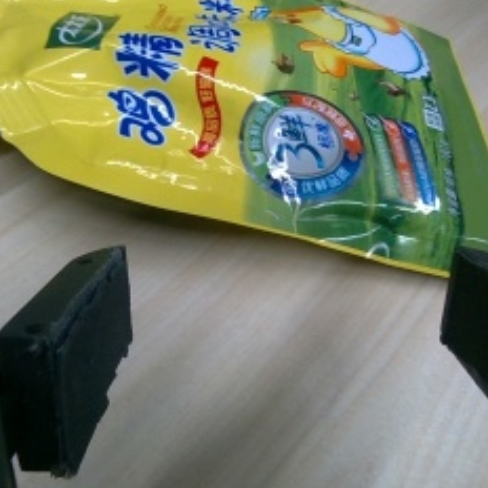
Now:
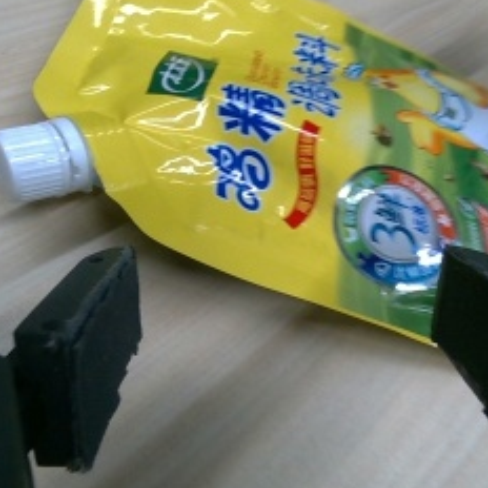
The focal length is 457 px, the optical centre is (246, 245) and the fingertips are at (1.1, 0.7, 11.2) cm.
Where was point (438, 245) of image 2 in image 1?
[345, 158]
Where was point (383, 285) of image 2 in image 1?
[292, 199]
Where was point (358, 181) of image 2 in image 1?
[260, 107]
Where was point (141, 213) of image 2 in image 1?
[41, 154]
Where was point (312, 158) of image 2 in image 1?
[212, 91]
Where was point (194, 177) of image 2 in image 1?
[96, 120]
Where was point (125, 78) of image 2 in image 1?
[23, 38]
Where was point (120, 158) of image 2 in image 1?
[18, 108]
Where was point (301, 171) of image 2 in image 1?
[203, 104]
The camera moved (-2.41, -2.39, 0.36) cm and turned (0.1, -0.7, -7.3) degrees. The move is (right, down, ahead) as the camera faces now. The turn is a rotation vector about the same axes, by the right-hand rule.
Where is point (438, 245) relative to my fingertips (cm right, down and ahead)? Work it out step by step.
Same point in image 1: (345, 158)
Lens distortion: small
With the camera's turn undone = (345, 158) rotated by (-0.1, 0.7, 7.3) degrees = (361, 172)
Parallax in x = 361 - 438 = -77 px
Pixels from centre = 361 - 246 = 115 px
Depth = (focal length * move right - pixels from centre * move ahead) / parallax = (457 * (-2.41) - 115 * 0.36) / (-77) = (-1101.37 - 41.4) / (-77) = -1142.77 / (-77) = 14.8 cm
Right of the camera = (x - centre x) * depth / focal length = (438 - 246) * 14.8 / 457 = 6.2 cm
Down from the camera = (y - centre y) * depth / focal length = (245 - 245) * 14.8 / 457 = 0.0 cm
Offset = (right, down, depth) - fingertips = (6.2, 0.0, 14.8) - (1.1, 0.7, 11.2) = (5.1, -0.7, 3.6) cm
Between the fingers? no
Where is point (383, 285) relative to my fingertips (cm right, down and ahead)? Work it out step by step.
Same point in image 1: (292, 199)
Lens distortion: small
With the camera's turn undone = (292, 199) rotated by (-0.1, 0.7, 7.3) degrees = (303, 206)
Parallax in x = 303 - 383 = -80 px
Pixels from centre = 303 - 246 = 57 px
Depth = (focal length * move right - pixels from centre * move ahead) / parallax = (457 * (-2.41) - 57 * 0.36) / (-80) = (-1101.37 - 20.52) / (-80) = -1121.89 / (-80) = 14.0 cm
Right of the camera = (x - centre x) * depth / focal length = (383 - 246) * 14.0 / 457 = 4.2 cm
Down from the camera = (y - centre y) * depth / focal length = (285 - 245) * 14.0 / 457 = 1.2 cm
Offset = (right, down, depth) - fingertips = (4.2, 1.2, 14.0) - (1.1, 0.7, 11.2) = (3.1, 0.5, 2.8) cm
Between the fingers? no
